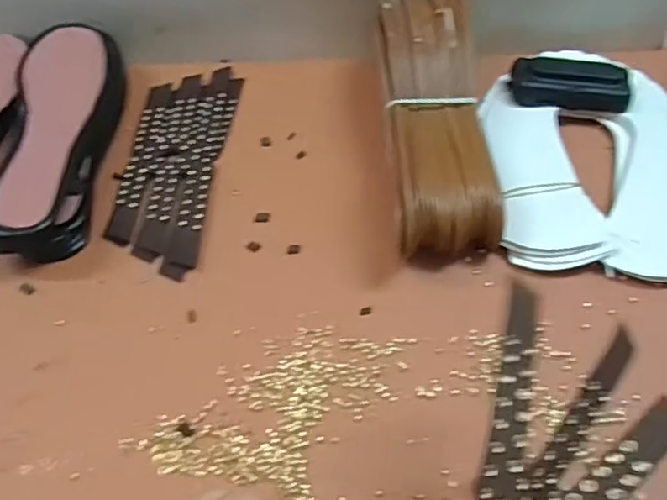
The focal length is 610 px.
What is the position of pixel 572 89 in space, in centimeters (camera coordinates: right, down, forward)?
(21.2, -14.2, 51.9)

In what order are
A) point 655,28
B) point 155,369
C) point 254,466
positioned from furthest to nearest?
point 655,28 → point 155,369 → point 254,466

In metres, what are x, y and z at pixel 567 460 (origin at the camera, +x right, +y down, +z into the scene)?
(0.108, 0.096, 0.271)

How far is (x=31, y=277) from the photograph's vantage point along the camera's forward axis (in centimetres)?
45.1

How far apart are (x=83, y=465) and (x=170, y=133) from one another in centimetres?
27.3

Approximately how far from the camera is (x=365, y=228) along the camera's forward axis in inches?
18.76

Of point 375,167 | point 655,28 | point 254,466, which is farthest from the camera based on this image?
point 655,28

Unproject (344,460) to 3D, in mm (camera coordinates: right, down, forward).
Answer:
(8, 128, 371)

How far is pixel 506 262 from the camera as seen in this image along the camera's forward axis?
1.477 feet

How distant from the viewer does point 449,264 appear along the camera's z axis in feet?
1.495

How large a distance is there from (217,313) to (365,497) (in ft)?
0.529

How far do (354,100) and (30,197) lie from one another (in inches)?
10.84

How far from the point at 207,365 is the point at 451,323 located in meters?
0.169

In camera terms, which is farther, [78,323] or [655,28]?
[655,28]

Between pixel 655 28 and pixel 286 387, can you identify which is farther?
pixel 655 28

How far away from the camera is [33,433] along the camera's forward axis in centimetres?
38.6

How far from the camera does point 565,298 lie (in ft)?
1.426

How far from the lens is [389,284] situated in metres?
0.446

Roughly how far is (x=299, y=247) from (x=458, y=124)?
0.509ft

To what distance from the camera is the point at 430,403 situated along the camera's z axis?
390 mm

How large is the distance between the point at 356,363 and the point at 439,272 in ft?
0.320

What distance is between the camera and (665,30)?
0.598 metres

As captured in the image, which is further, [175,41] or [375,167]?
[175,41]
